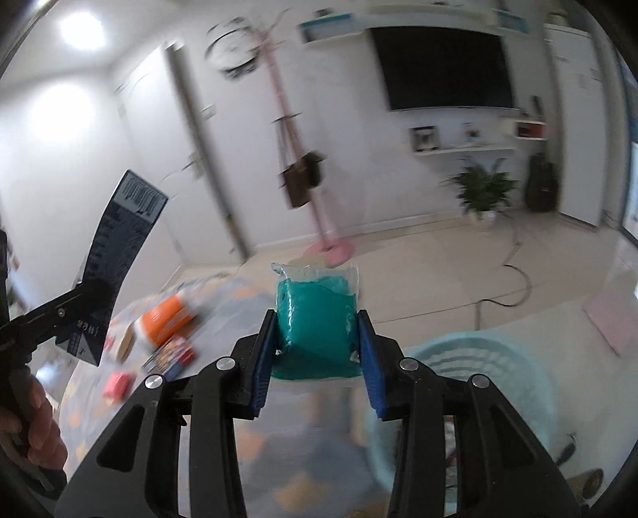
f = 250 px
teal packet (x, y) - column 316, row 318
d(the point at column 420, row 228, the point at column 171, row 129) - 2.085 meters
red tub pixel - Not in frame
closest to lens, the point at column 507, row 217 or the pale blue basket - The pale blue basket
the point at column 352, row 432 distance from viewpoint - 0.241 meters
